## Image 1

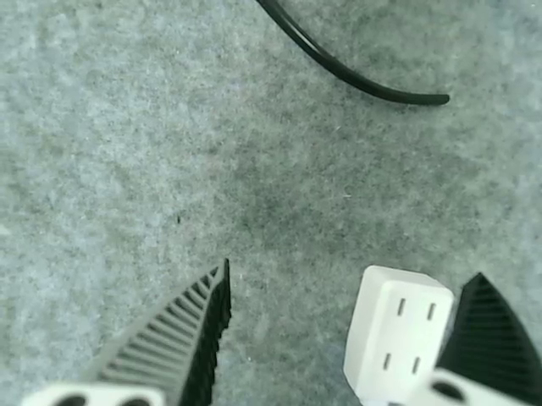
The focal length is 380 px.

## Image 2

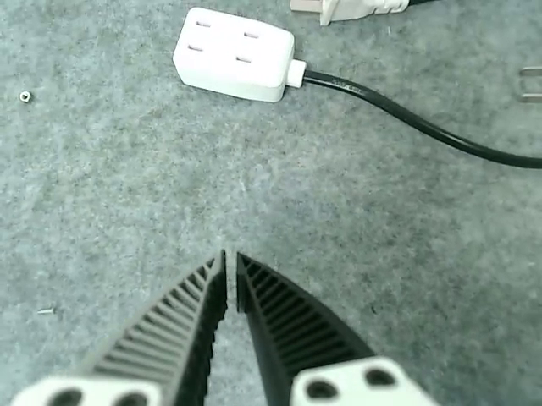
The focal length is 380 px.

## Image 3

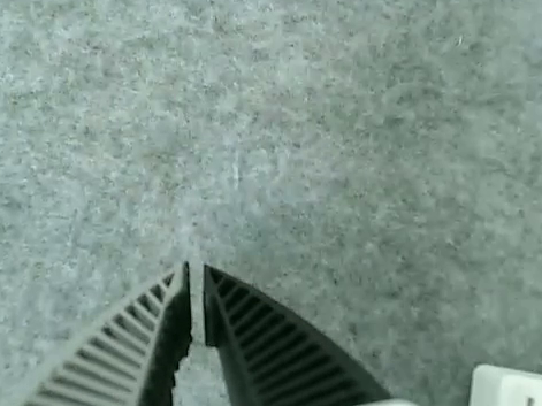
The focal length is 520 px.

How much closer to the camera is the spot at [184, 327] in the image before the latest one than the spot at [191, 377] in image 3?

7.1 cm.

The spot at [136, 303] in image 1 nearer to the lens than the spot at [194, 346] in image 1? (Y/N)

N.

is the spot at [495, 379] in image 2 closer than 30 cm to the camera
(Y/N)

Y.

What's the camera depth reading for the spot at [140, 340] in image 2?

Roughly 8.8 cm.

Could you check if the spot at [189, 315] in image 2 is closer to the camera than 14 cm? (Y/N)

Y.

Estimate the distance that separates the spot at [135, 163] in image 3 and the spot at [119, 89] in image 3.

Roughly 2.5 cm.

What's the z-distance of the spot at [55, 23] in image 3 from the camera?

Roughly 16.5 cm.

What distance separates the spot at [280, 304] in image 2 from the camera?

Roughly 10.3 cm.

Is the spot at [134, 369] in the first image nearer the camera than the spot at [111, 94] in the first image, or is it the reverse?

The spot at [134, 369] in the first image.

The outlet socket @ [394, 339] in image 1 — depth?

Roughly 13.5 cm.

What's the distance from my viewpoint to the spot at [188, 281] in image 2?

Roughly 10.9 cm.

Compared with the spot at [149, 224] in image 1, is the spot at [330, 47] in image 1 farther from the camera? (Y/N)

N.

